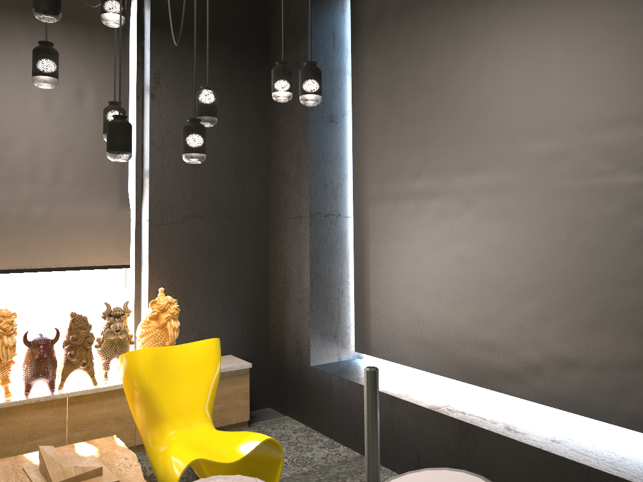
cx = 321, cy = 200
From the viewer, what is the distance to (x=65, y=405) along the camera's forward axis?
3734mm

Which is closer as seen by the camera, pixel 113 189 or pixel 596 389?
pixel 596 389

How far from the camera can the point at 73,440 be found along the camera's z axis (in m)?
3.75

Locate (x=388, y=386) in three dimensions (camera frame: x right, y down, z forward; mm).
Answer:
(467, 1302, 3882)

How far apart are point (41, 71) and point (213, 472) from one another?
2.55 m

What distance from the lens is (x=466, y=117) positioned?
376cm

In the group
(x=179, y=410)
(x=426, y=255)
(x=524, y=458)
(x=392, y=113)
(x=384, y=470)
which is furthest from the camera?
(x=392, y=113)

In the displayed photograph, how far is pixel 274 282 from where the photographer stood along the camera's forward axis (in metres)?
5.01

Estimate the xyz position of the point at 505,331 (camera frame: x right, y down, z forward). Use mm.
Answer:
(1147, 811, 3457)

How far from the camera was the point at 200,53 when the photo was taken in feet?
15.9

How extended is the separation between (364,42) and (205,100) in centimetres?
199

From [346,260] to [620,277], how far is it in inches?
90.6

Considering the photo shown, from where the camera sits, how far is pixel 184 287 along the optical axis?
464 cm

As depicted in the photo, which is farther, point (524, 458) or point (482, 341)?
point (482, 341)

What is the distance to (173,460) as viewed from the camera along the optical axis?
2.91 metres

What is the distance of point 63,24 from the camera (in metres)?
4.42

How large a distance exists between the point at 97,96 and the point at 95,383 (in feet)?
7.35

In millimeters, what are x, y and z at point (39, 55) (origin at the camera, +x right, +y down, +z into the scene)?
(-1421, -732, 2796)

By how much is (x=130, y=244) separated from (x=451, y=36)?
302 cm

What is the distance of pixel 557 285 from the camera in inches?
125

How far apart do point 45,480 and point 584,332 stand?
2958mm

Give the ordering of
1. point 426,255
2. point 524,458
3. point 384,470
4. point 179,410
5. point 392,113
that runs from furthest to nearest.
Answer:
point 392,113 > point 426,255 > point 384,470 > point 179,410 > point 524,458

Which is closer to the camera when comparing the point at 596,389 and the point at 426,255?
the point at 596,389
